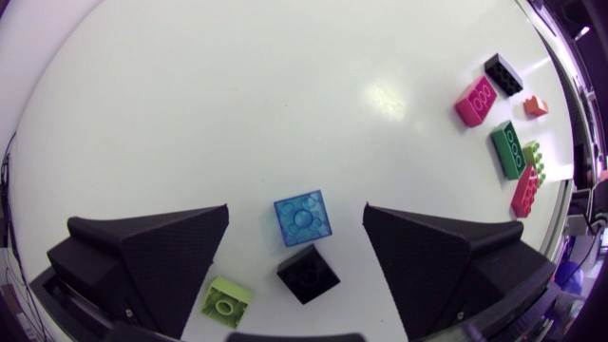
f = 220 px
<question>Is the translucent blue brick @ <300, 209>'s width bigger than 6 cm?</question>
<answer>no</answer>
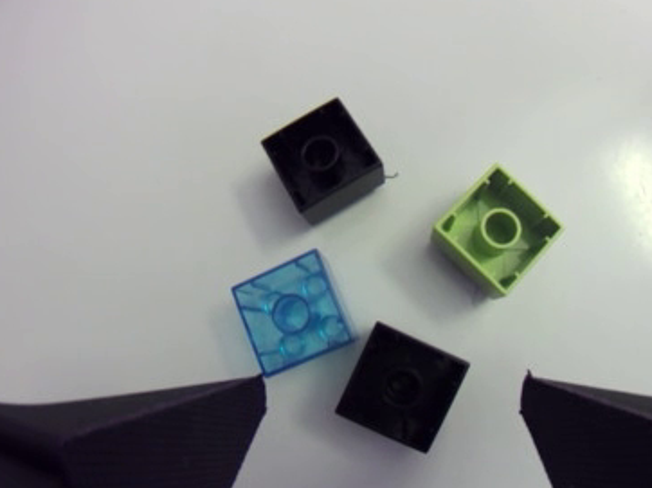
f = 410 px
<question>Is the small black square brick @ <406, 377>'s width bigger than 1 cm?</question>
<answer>yes</answer>
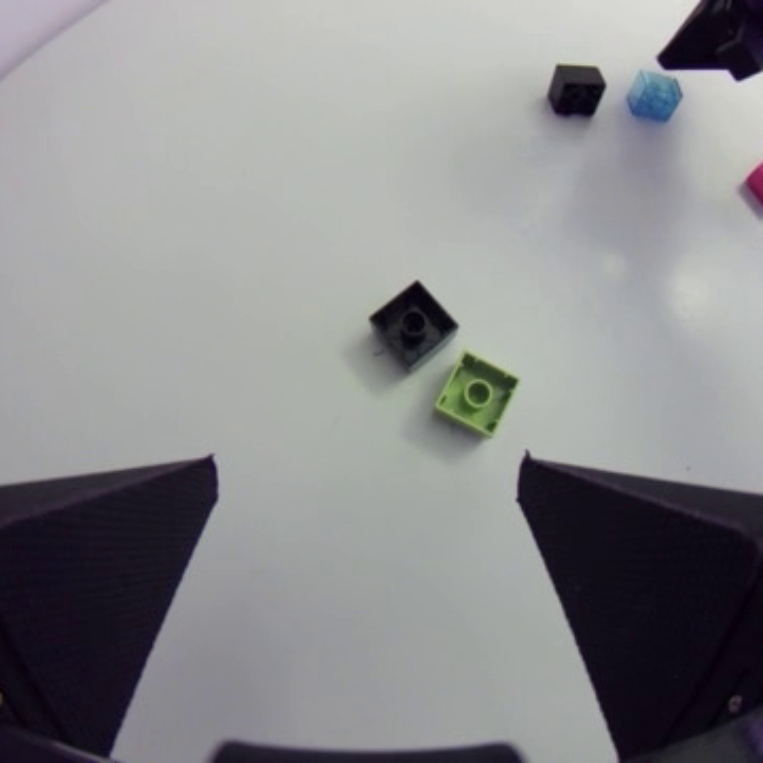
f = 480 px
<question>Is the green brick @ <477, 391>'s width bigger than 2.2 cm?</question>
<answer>yes</answer>
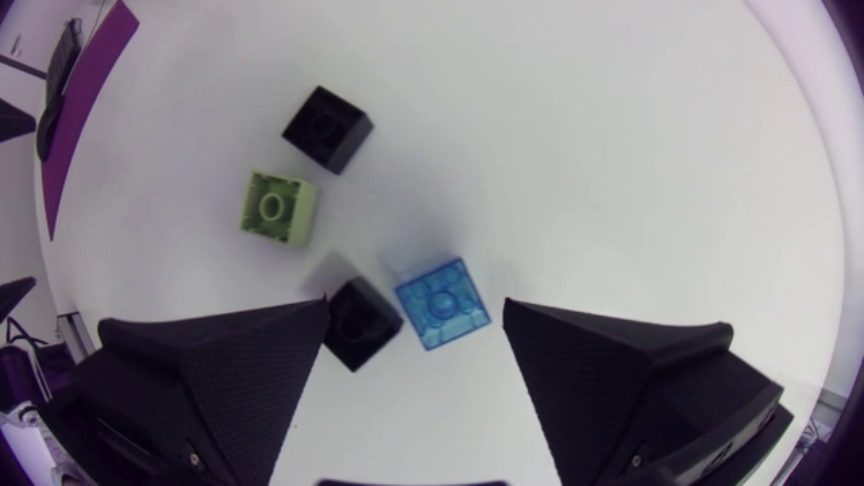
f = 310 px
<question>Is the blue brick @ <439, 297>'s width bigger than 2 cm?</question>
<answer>yes</answer>
